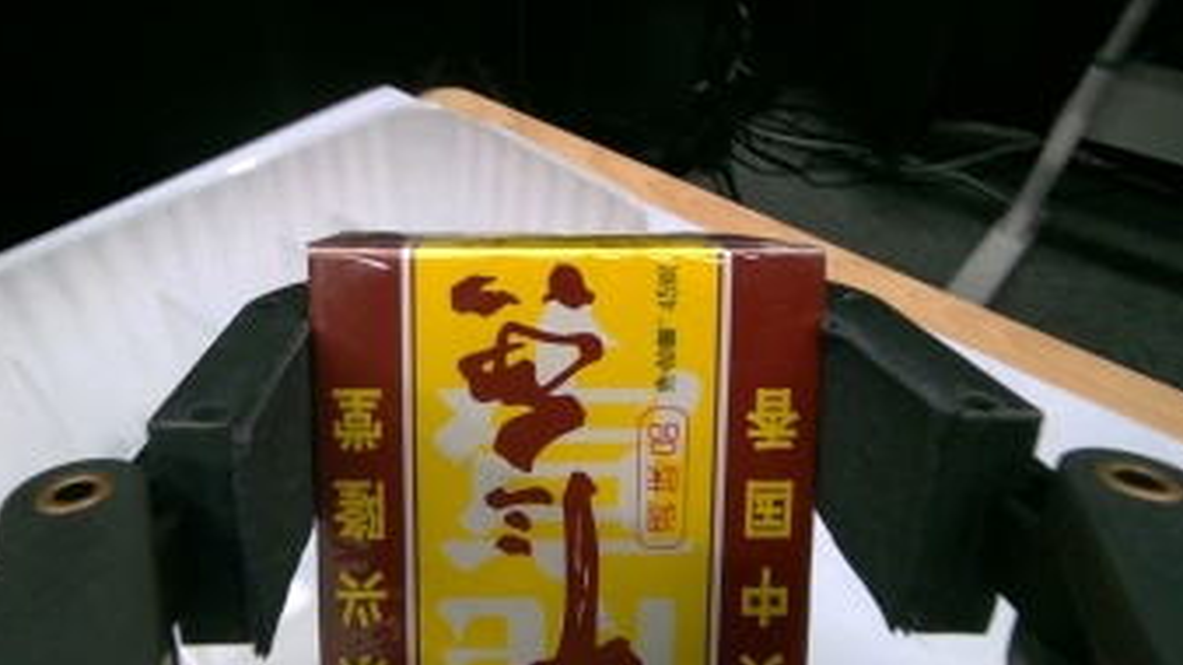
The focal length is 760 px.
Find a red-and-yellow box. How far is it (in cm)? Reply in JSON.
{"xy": [568, 376], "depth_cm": 8.4}
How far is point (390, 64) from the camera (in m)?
1.55
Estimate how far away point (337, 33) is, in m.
1.42
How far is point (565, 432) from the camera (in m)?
0.08
